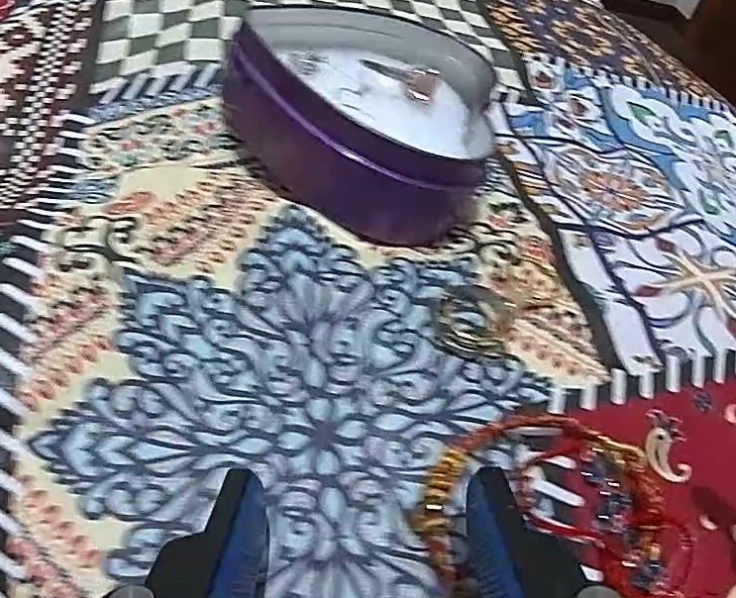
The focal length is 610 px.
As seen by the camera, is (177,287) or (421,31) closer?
(177,287)

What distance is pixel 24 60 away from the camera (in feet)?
0.749

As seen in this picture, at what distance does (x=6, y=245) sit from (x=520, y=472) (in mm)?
158

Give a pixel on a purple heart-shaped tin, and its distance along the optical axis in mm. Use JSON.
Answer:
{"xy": [359, 140], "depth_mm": 169}

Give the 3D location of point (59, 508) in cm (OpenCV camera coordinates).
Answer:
(-7.4, 4.9, 12.6)

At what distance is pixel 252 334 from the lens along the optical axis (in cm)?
16.8

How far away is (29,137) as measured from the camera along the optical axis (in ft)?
0.701

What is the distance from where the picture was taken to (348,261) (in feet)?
0.594

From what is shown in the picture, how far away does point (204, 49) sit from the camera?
24.2 cm

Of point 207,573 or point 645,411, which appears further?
point 645,411

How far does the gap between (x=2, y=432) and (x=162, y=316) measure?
56 millimetres

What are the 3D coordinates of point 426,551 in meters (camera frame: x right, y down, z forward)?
(0.014, 0.058, 0.132)

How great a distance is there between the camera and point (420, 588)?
0.126 meters

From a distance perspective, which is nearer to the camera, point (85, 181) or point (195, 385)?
point (195, 385)

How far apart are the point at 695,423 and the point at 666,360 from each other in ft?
0.073

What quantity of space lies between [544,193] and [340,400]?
0.418 ft

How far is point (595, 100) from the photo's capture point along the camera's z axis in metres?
0.298

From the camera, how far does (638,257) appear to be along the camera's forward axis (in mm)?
210
